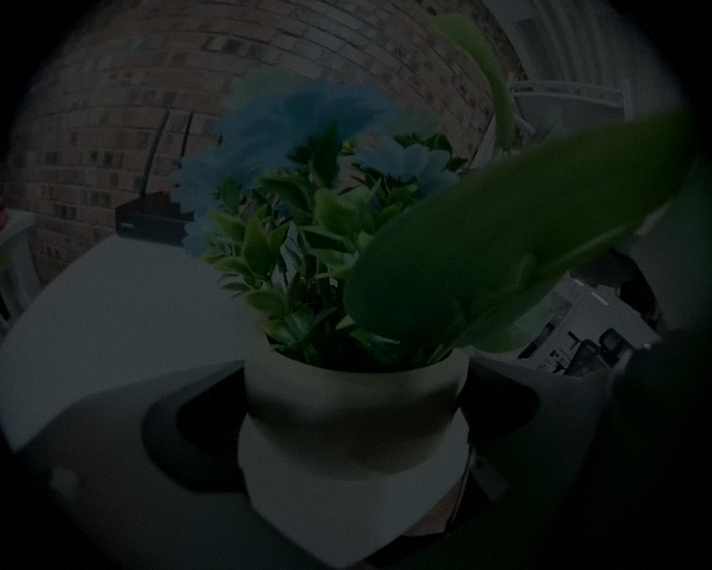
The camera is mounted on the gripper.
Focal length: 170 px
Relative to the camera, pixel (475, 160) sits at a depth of 21.0 inches.
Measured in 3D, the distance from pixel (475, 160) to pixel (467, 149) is 2.8 inches.
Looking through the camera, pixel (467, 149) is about 21.4 inches away.
